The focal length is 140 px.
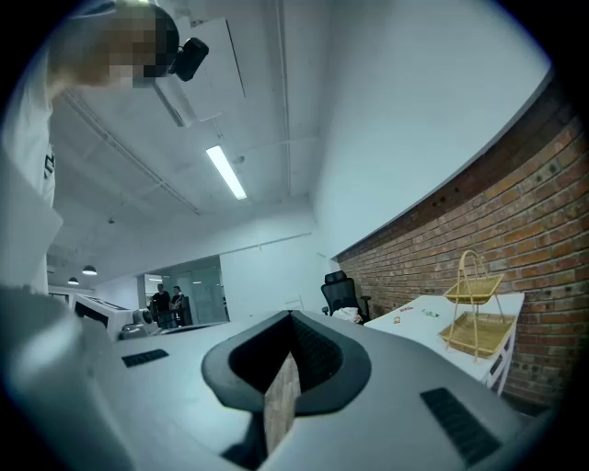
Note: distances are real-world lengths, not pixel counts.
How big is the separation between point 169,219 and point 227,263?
2397 mm

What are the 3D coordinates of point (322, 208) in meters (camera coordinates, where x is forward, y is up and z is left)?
(2.625, 0.693, -0.576)

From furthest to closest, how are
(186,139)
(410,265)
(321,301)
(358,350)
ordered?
(321,301)
(186,139)
(410,265)
(358,350)

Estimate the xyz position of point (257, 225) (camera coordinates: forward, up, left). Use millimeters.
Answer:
(3230, 431, 848)

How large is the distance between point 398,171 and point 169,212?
15.017ft

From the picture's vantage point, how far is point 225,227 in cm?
322.3

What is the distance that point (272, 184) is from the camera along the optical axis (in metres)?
2.90

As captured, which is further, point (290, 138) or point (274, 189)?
point (274, 189)

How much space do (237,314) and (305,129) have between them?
368.1 cm

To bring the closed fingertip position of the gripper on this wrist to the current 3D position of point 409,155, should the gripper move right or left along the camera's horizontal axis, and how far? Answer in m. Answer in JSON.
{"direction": "right", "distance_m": 0.746}

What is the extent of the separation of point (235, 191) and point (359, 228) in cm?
212.7

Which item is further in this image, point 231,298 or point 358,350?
point 231,298

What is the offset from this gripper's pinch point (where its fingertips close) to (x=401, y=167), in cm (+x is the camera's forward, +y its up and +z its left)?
(63.1, 57.2, -74.8)

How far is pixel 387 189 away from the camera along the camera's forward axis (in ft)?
3.07

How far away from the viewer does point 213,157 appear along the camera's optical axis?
1551 millimetres

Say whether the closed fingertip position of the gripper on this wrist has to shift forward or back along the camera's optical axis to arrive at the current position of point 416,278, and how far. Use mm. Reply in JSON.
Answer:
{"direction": "forward", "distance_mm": 840}

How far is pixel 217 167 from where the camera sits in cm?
172.4

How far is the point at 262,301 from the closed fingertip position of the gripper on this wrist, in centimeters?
303.5

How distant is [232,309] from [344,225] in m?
2.84

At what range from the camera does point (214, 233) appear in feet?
10.46

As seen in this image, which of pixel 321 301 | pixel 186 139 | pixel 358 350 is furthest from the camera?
pixel 321 301

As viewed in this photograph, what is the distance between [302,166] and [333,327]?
2.83 m

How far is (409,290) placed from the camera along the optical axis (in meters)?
1.03

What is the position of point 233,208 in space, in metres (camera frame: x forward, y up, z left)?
(3.350, 0.915, 1.528)

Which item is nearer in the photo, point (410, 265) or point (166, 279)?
point (410, 265)

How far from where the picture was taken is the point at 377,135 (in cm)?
82.4

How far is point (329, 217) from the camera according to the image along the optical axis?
7.758ft
